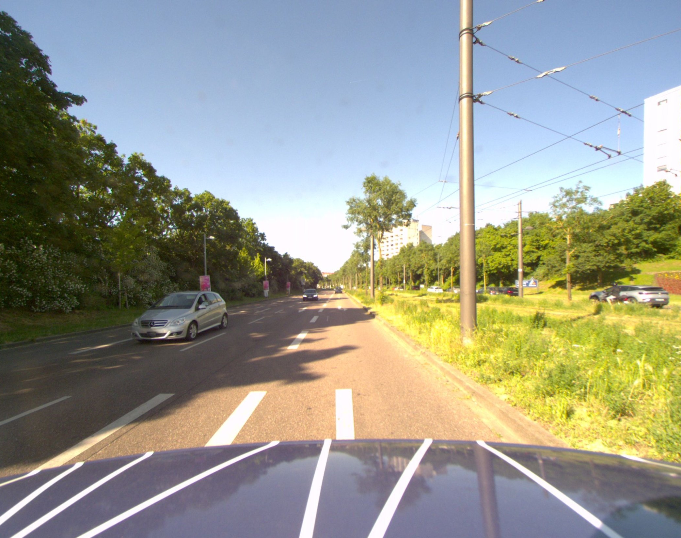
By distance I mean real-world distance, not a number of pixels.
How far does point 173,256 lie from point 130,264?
8327 millimetres

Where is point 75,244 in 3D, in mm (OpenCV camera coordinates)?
(-18791, -1687, 20367)

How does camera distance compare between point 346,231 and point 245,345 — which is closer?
point 245,345

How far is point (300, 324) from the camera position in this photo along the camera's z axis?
44.9 feet

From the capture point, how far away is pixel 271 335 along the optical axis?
10745mm

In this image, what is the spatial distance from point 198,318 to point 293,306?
16.8 meters

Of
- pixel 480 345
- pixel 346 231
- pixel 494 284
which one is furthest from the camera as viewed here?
pixel 494 284

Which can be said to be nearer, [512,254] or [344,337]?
[344,337]

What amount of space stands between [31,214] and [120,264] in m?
8.13

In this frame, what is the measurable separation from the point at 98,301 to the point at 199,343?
1206 cm

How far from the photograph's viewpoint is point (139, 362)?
7.05 metres

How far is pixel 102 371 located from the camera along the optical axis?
6.18 m

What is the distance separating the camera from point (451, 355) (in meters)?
5.78

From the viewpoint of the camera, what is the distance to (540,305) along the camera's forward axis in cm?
1816

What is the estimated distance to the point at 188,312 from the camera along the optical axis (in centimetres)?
946

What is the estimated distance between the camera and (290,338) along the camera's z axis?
9.95 meters

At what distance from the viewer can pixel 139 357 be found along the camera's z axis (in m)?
7.54

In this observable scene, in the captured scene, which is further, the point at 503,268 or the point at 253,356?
the point at 503,268

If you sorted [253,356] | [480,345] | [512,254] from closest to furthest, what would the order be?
[480,345]
[253,356]
[512,254]

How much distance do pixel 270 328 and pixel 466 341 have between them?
853cm

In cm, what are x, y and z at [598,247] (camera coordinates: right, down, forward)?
(2844, -220, 3453)

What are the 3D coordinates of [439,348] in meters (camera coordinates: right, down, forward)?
(2.08, 1.70, 6.31)

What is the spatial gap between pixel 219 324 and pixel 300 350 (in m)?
5.42
